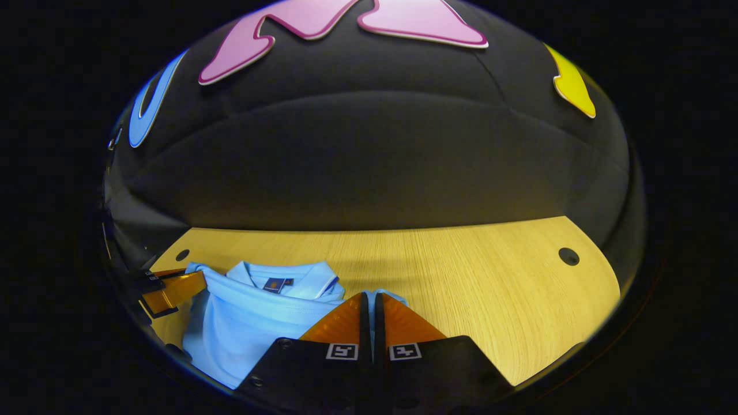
What is the distance between the camera and point column 440, row 161?
roughly 7.8 inches

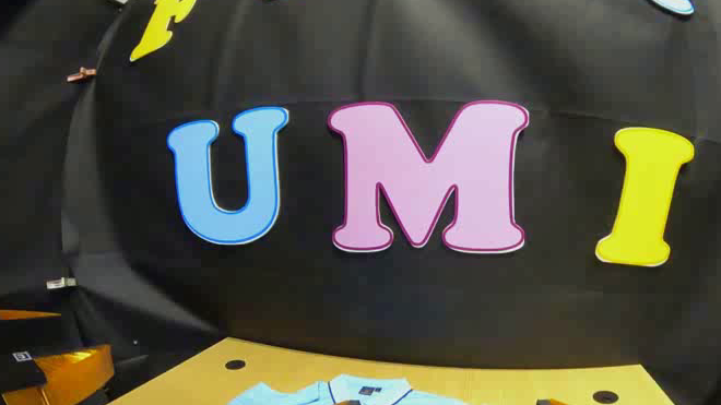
What is the distance between the camera and point column 207, row 338?
roughly 33.6 inches

